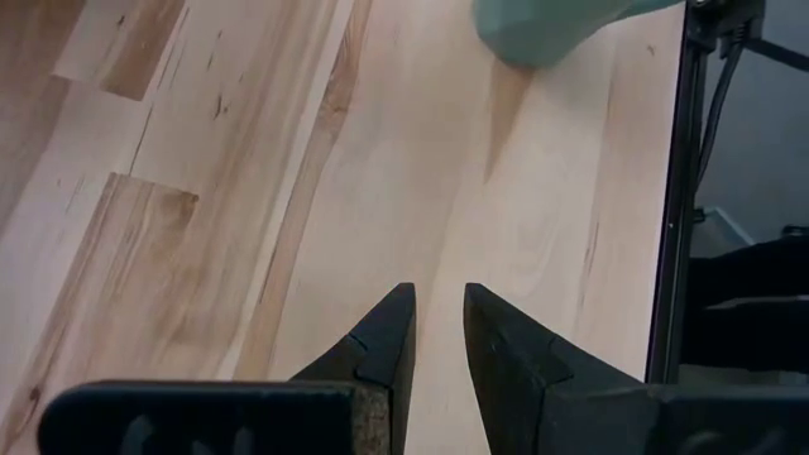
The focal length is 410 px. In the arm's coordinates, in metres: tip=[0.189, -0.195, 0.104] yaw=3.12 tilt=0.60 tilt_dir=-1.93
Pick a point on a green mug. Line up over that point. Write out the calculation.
Green mug: pixel (532, 30)
Spot straight below the gripper: (379, 310)
Error right in the picture: about 0.078 m
Error up in the picture: about 0.154 m
Picture right, in the arm's axes = (cos(yaw), sin(yaw)) = (cos(3.12), sin(3.12)) = (-1.000, 0.022)
Picture up, in the arm's axes = (-sin(yaw), cos(yaw)) = (-0.022, -1.000)
Move = error right * picture right + error up * picture up = 0.078 * (-1.000, 0.022) + 0.154 * (-0.022, -1.000) = (-0.081, -0.152) m
New position = tip + move = (0.189, -0.195) + (-0.081, -0.152) = (0.108, -0.347) m
Length of the move = sqrt((-0.081)^2 + (-0.152)^2) = 0.172 m
Lined up already (within 0.02 m)? 0.172 >= 0.02, so no
